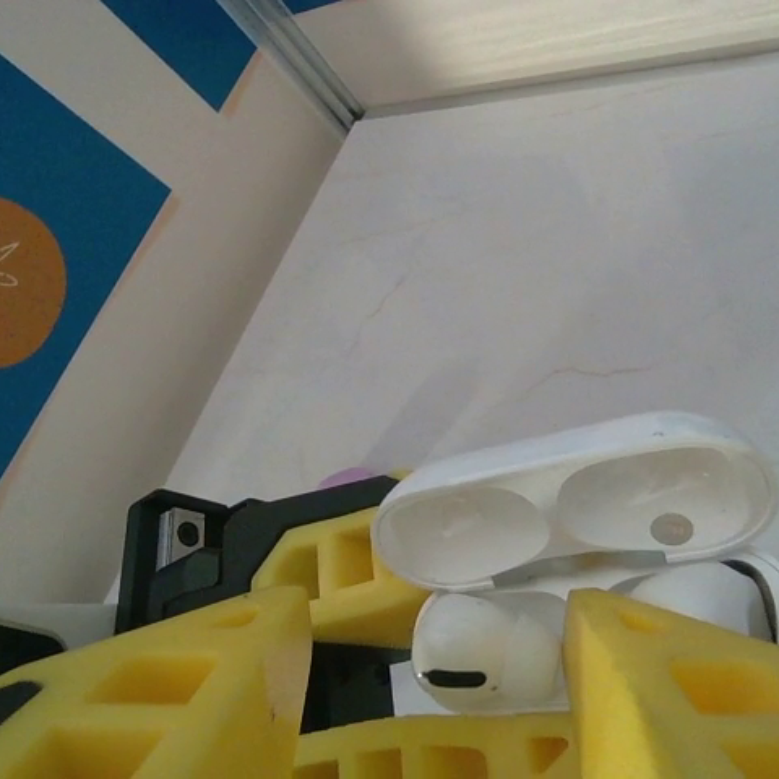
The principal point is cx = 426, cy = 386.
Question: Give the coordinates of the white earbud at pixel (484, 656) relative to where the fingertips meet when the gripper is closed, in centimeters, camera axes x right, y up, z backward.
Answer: (0.7, -0.6, 0.0)

